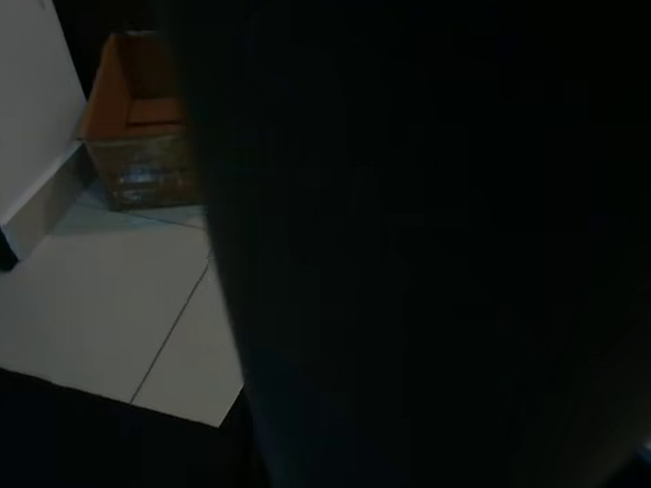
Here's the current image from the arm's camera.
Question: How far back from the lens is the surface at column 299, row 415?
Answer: approx. 2.0 in

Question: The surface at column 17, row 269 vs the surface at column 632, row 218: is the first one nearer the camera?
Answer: no

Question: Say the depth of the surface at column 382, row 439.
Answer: approx. 1.9 in

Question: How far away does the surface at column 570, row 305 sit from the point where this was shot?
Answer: approx. 1.6 in

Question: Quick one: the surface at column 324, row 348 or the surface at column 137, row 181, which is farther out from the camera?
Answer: the surface at column 137, row 181

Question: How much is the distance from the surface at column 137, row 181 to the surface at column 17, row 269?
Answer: approx. 11.3 in

